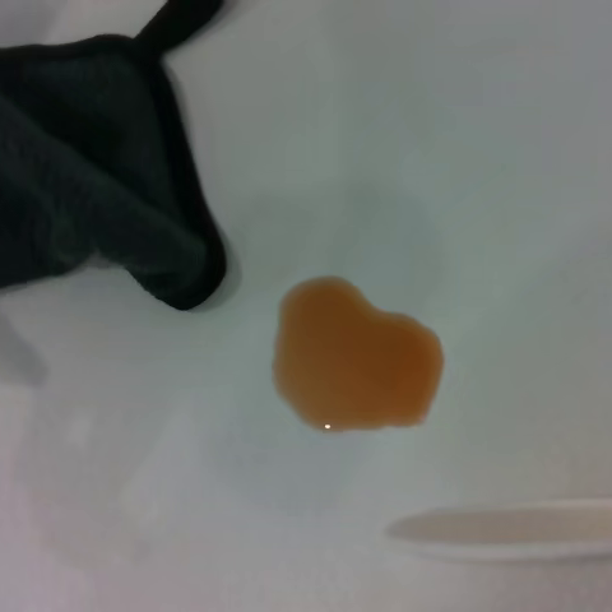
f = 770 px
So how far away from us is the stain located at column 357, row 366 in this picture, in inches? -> 9.2
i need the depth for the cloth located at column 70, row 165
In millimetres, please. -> 236
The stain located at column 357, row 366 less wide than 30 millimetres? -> No.
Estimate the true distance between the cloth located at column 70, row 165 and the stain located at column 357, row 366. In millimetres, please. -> 106
